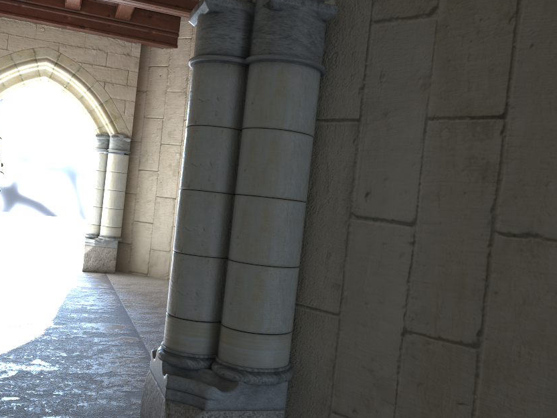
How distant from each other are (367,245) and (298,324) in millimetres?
412

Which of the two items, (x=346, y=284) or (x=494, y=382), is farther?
(x=346, y=284)

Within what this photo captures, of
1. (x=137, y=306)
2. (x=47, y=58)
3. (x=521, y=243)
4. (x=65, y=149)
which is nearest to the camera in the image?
(x=521, y=243)

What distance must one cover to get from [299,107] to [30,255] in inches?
291

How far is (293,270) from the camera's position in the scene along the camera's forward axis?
2062 millimetres

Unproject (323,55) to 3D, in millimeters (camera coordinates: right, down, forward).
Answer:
(163, -564, 2198)

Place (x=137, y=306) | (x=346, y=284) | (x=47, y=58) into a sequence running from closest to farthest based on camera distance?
1. (x=346, y=284)
2. (x=137, y=306)
3. (x=47, y=58)

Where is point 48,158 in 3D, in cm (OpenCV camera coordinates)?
(-349, -77, 890)

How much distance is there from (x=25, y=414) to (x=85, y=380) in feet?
1.84

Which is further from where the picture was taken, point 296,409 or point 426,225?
point 296,409

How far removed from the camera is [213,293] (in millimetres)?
2109

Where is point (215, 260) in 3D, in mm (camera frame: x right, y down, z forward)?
(-226, 185, 2107)

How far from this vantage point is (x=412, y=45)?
6.44 ft

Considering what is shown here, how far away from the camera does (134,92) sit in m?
7.51

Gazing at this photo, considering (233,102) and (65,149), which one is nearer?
(233,102)

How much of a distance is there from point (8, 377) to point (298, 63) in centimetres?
225

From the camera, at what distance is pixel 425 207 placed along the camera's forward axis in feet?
6.19

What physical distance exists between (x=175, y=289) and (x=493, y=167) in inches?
45.1

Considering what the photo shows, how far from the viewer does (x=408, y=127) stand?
1947 millimetres

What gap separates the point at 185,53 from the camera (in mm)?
7497

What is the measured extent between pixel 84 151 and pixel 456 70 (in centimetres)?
806

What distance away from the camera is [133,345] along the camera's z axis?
3971 mm

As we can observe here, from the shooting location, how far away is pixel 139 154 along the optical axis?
7.71 metres
